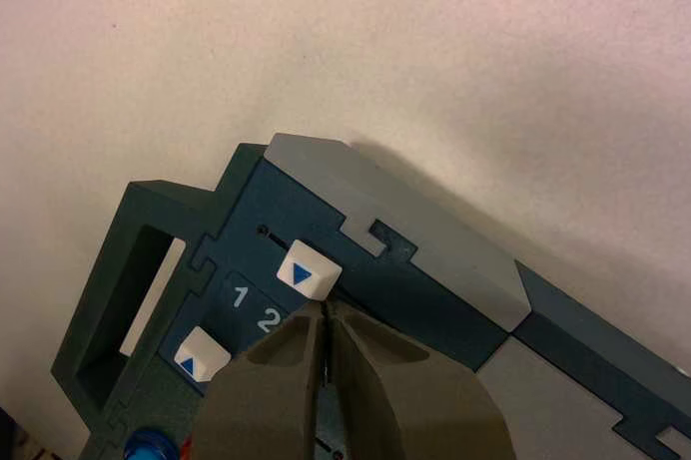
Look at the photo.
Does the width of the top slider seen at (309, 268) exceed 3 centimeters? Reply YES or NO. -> NO.
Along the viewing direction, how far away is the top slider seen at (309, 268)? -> ~13.6 centimeters.
